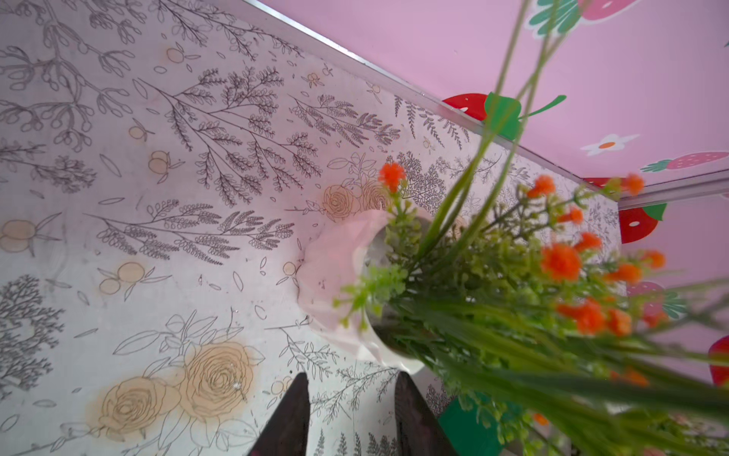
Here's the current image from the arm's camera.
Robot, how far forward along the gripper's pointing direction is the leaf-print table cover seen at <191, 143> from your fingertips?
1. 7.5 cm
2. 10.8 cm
2

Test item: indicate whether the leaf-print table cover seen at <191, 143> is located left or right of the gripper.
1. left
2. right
1

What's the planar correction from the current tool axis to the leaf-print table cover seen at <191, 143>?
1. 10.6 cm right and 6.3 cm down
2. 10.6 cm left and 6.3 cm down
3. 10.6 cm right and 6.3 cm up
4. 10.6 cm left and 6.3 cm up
4

